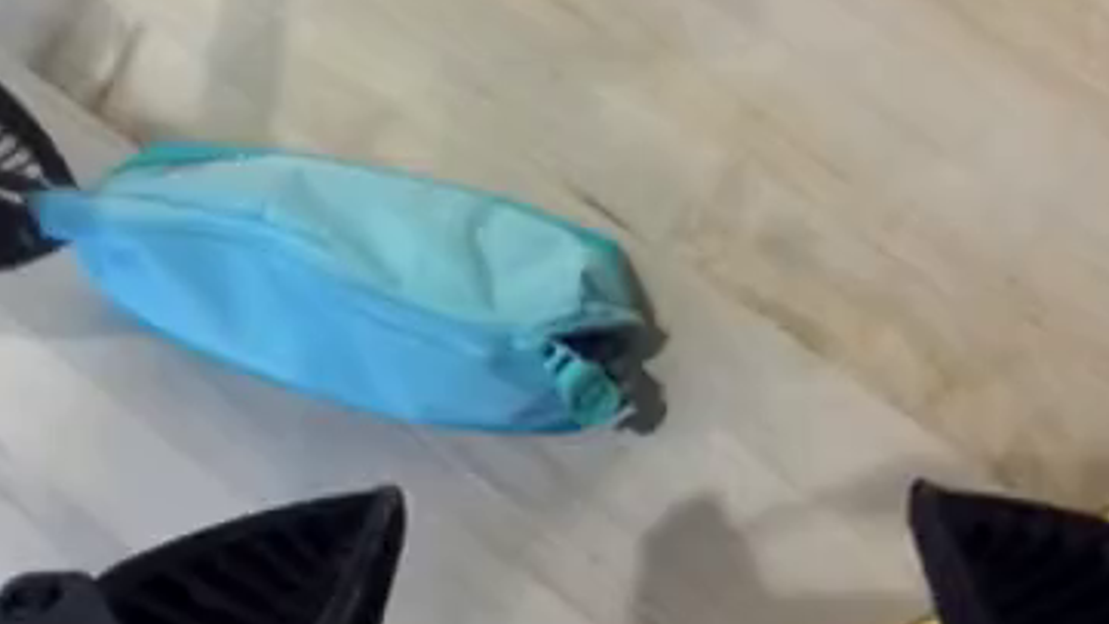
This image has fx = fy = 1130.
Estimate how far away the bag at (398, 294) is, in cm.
39.2
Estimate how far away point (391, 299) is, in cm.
38.0
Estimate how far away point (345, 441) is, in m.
0.462
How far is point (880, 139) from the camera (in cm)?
43.6
